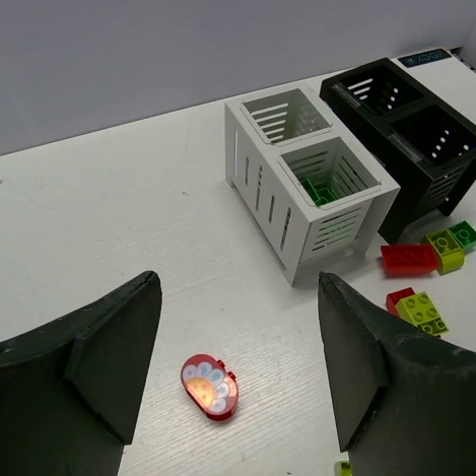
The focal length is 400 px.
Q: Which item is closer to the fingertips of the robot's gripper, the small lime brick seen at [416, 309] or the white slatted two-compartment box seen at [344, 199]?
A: The white slatted two-compartment box.
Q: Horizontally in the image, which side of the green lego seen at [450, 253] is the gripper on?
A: Left.
